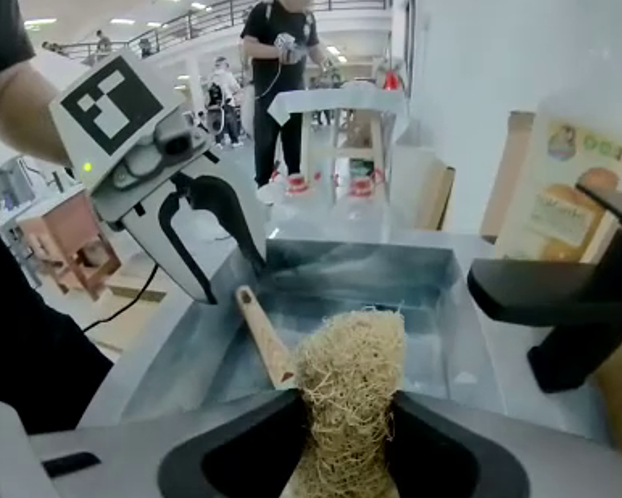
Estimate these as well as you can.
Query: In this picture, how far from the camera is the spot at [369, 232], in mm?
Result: approximately 383 mm
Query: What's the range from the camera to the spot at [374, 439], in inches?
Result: approximately 3.2 in
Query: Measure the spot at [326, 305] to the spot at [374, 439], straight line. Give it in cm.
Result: approximately 34.6 cm
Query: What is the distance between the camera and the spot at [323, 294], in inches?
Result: approximately 17.0 in
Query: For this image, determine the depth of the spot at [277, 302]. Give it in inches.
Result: approximately 17.3 in
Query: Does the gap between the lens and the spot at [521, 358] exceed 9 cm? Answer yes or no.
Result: yes
